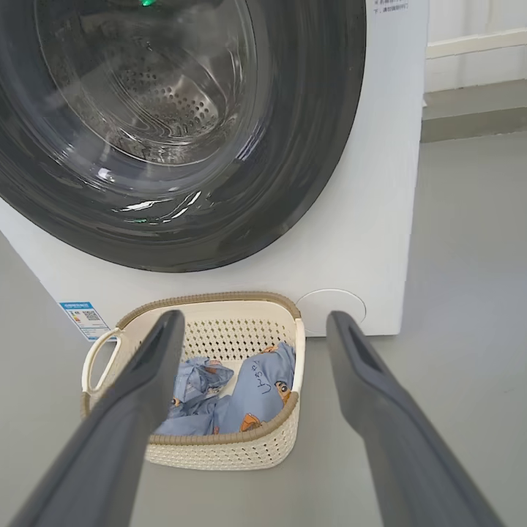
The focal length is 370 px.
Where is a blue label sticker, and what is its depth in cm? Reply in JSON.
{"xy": [83, 313], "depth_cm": 63.1}
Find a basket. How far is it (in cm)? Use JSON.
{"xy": [238, 323], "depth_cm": 55.8}
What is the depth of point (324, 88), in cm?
30.5
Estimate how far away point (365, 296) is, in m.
0.51
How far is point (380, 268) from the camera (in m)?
0.47
